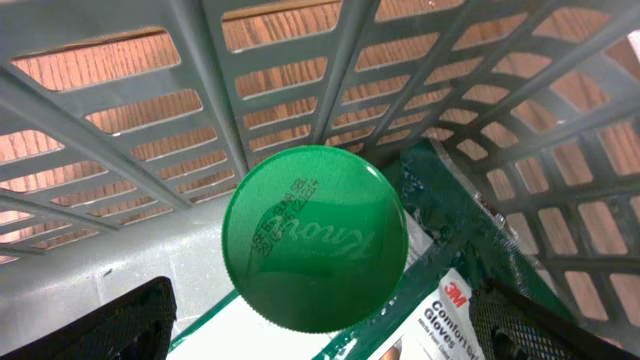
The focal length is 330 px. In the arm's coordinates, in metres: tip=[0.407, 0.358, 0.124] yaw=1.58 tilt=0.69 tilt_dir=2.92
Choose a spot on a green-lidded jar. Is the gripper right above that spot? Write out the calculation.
Green-lidded jar: at (316, 238)
Where the gripper would land: (311, 289)
Error right in the picture ≈ 0.001 m
Error up in the picture ≈ 0.017 m
Picture right, in the arm's axes = (cos(yaw), sin(yaw)) = (cos(1.58), sin(1.58)) = (-0.009, 1.000)
Picture up, in the arm's axes = (-sin(yaw), cos(yaw)) = (-1.000, -0.009)
Move = error right * picture right + error up * picture up = 0.001 * (-0.009, 1.000) + 0.017 * (-1.000, -0.009) = (-0.017, 0.001) m
Goal = tip + move = (0.407, 0.358) + (-0.017, 0.001) = (0.390, 0.359) m
Length of the move = sqrt((-0.017)^2 + 0.001^2) = 0.017 m
Lined up (within 0.02 m)? 0.017 < 0.02, so yes
